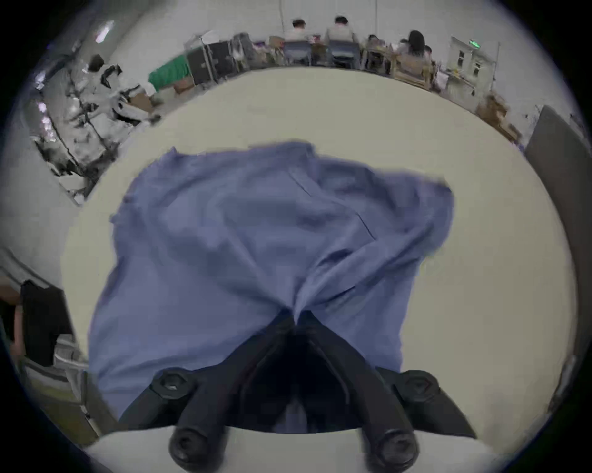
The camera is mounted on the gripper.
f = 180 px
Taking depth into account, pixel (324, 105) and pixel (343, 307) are 421 mm apart.
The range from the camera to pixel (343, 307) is 158 mm.
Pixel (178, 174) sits 237 mm from the camera.
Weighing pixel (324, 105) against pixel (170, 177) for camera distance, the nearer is pixel (170, 177).
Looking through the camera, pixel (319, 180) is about 200 mm away.
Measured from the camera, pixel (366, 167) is 205 mm away.
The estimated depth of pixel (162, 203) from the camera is 222 mm.
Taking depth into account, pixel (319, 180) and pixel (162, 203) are 240 mm apart.
